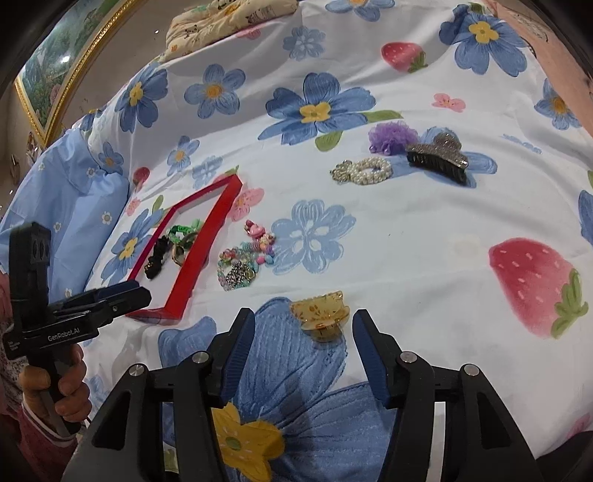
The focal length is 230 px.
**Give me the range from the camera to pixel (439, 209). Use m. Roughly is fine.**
0.20

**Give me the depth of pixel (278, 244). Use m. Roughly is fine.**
0.27

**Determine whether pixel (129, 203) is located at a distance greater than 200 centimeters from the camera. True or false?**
False.

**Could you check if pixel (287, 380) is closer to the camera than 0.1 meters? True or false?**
False.

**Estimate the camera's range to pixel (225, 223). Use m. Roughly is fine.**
0.35

